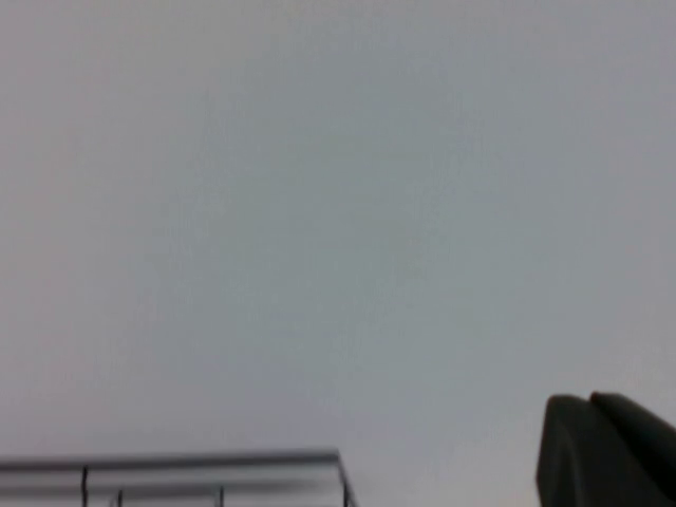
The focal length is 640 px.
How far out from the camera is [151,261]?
14.07 inches

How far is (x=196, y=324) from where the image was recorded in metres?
0.372

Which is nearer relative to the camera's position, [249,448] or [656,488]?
[656,488]

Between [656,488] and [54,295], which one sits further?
[54,295]

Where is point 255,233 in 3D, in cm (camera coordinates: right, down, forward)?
(-4.5, -1.9, 35.5)

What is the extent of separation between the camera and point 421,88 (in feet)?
1.089

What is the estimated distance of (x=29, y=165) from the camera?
0.334m

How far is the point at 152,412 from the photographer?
0.390 m

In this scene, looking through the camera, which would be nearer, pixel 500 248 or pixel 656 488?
pixel 656 488

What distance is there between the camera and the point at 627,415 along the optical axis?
104 mm

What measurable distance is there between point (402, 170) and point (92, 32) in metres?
0.169

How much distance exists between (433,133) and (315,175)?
67mm

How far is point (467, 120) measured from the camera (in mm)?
340

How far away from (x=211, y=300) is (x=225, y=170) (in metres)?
0.077

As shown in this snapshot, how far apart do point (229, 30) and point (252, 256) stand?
0.389 feet

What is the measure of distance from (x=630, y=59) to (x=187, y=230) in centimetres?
24.9

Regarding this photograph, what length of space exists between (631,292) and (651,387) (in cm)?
6.9

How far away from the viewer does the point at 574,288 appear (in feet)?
1.246

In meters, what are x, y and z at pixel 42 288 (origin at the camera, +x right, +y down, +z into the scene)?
(-0.163, 0.012, 0.359)

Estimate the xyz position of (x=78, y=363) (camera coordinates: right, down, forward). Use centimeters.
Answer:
(-15.0, 5.6, 37.6)

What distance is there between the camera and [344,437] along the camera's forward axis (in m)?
0.404
